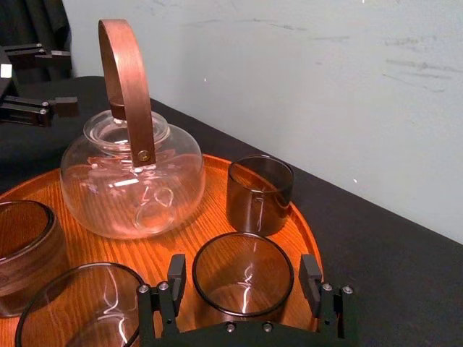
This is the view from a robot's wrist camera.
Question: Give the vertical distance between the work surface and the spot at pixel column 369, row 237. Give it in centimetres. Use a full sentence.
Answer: Relative to the work surface, the height of the spot at pixel column 369, row 237 is 0.0 cm.

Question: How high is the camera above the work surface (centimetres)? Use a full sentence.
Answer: The lens's height over the work surface is 21.2 cm.

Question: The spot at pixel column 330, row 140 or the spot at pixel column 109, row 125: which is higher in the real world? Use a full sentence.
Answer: The one that's higher is the spot at pixel column 109, row 125.

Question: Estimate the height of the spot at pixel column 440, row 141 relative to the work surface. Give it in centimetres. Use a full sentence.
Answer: Relative to the work surface, the height of the spot at pixel column 440, row 141 is 9.3 cm.

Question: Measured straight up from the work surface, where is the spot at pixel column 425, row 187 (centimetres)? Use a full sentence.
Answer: The spot at pixel column 425, row 187 is 4.1 cm above the work surface.

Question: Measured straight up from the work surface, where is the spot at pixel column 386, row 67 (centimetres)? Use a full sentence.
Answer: Measured up from the work surface, the spot at pixel column 386, row 67 is at 15.1 cm.

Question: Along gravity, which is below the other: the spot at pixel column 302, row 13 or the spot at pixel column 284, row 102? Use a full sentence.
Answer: Of the spot at pixel column 302, row 13 and the spot at pixel column 284, row 102, the spot at pixel column 284, row 102 is lower.

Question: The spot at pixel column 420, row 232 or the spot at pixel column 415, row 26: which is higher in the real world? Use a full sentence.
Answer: Of the spot at pixel column 420, row 232 and the spot at pixel column 415, row 26, the spot at pixel column 415, row 26 is higher.

